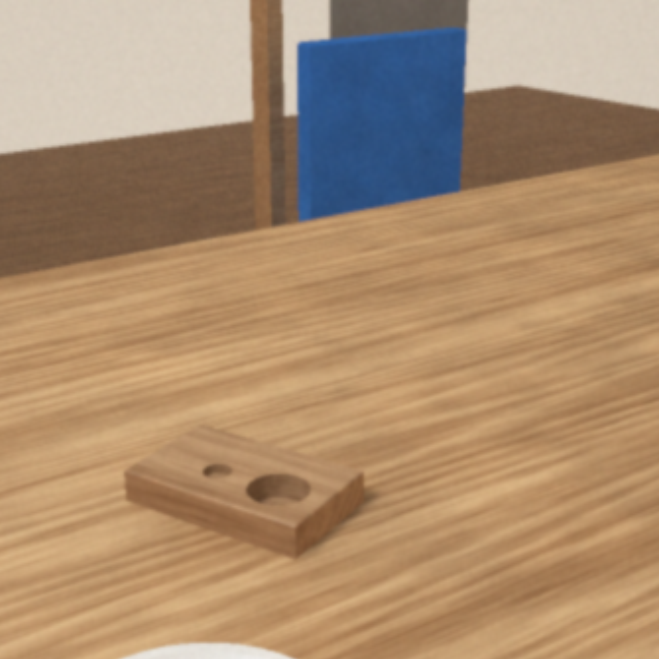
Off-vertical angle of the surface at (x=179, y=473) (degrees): 90
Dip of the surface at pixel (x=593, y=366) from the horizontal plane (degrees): 0
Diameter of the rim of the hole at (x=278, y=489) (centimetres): 2.4
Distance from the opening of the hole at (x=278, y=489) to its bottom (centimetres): 1.0
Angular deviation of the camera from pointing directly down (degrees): 69
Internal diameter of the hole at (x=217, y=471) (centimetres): 1.2
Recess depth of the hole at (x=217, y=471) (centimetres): 0.4
